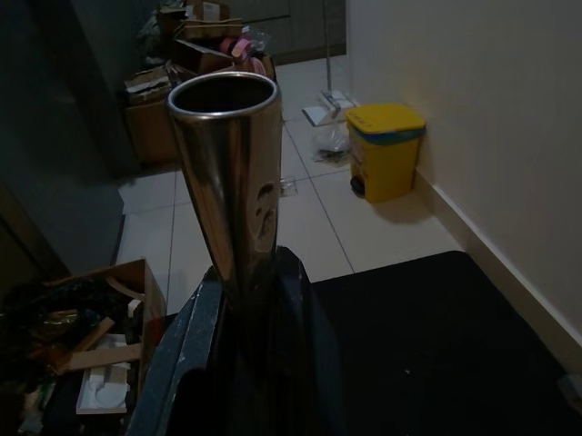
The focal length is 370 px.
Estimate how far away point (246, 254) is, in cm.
6.7
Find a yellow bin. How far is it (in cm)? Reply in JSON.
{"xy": [373, 140], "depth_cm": 112.2}
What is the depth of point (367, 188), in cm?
126.2
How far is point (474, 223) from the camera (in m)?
1.02
